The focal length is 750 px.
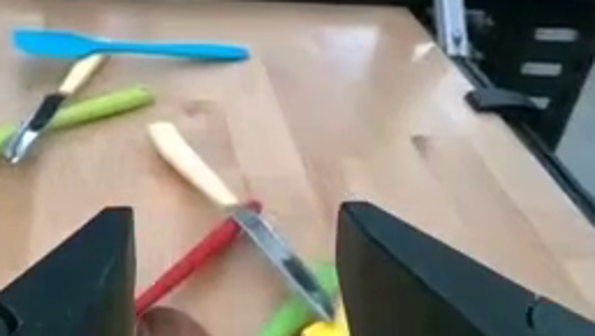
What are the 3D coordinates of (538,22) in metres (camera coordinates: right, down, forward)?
(0.261, -0.163, 0.874)

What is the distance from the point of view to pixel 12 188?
1.529 feet

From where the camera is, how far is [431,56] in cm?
73.4

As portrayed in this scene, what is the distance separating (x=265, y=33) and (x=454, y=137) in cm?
21.0

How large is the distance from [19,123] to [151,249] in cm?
15.9

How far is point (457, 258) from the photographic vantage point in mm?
91

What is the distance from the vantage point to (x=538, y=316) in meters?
0.08

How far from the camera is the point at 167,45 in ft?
2.08

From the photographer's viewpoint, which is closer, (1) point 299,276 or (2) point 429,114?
(1) point 299,276

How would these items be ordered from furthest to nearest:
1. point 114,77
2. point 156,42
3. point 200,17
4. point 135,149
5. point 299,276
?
point 200,17 > point 156,42 > point 114,77 > point 135,149 > point 299,276

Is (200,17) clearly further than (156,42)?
Yes

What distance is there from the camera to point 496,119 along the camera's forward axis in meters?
0.66

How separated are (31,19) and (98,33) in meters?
0.07

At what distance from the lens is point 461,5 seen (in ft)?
2.52

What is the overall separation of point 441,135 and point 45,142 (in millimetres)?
307

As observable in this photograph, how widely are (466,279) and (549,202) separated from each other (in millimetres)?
508

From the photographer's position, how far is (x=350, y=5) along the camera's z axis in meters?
0.81

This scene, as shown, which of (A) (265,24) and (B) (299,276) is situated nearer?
(B) (299,276)

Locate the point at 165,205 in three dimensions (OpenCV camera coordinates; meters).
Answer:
(-0.086, 0.024, 0.483)

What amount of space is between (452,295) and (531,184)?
1.726ft

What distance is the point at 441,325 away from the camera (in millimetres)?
79

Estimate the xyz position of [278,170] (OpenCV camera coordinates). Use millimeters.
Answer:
(-15, 1, 539)

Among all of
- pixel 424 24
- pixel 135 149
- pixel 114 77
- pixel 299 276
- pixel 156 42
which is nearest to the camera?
pixel 299 276
